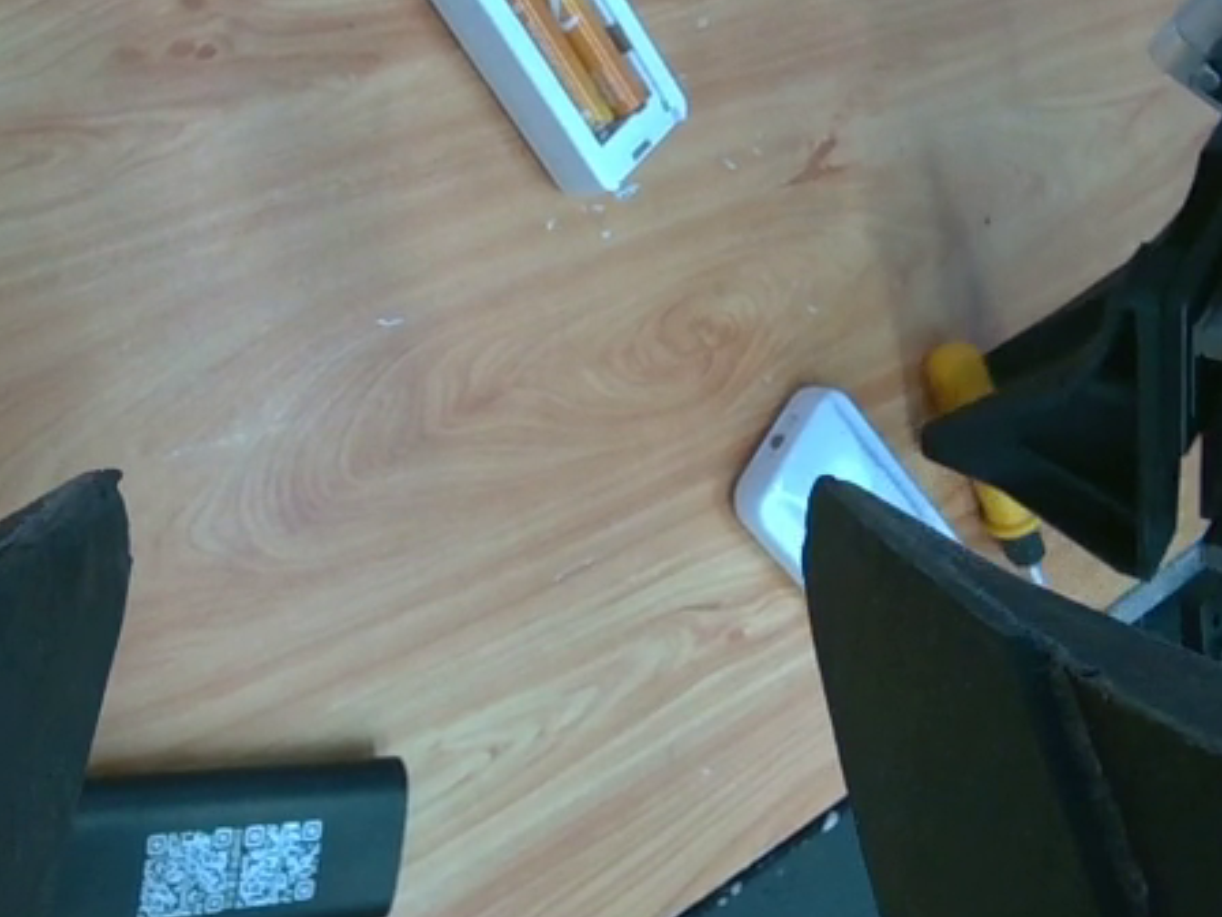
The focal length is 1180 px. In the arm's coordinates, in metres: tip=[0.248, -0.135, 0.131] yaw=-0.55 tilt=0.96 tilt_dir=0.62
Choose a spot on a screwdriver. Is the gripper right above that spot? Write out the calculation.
Screwdriver: at (956, 364)
Going straight down, the gripper lands at: (176, 410)
Offset right in the image ≈ 0.254 m
Offset up in the image ≈ 0.008 m
Image right, in the arm's axes = (cos(yaw), sin(yaw)) = (cos(-0.55), sin(-0.55)) = (0.853, -0.523)
Image up, in the arm's axes = (-sin(yaw), cos(yaw)) = (0.523, 0.853)
Move = offset right × image right + offset up × image up = 0.254 × (0.853, -0.523) + 0.008 × (0.523, 0.853) = (0.221, -0.126) m
Target = tip + move = (0.248, -0.135) + (0.221, -0.126) = (0.469, -0.261) m
Length of the move = √(0.221² + (-0.126)²) = 0.254 m
Lined up (within 0.02 m)? 0.254 ≥ 0.02, so no
